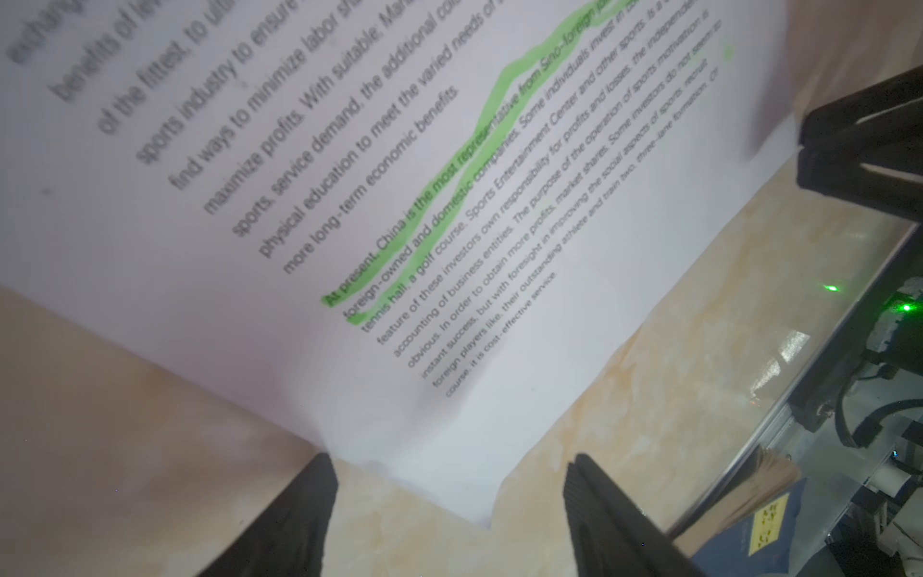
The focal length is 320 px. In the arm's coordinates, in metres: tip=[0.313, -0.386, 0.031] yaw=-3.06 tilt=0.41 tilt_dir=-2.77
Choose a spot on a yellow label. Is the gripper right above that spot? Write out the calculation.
Yellow label: at (767, 520)
Where the gripper would land: (424, 425)
Error right in the image ≈ 0.281 m
Error up in the image ≈ -0.174 m
Image right, in the arm's axes = (cos(yaw), sin(yaw)) = (cos(-3.06), sin(-3.06)) = (-0.997, -0.082)
Image up, in the arm's axes = (-sin(yaw), cos(yaw)) = (0.082, -0.997)
Move = error right × image right + error up × image up = 0.281 × (-0.997, -0.082) + (-0.174) × (0.082, -0.997) = (-0.294, 0.150) m
New position = tip + move = (0.313, -0.386) + (-0.294, 0.150) = (0.019, -0.236) m
Distance to move = √((-0.294)² + 0.150²) = 0.330 m
Lined up (within 0.02 m)? 0.330 ≥ 0.02, so no
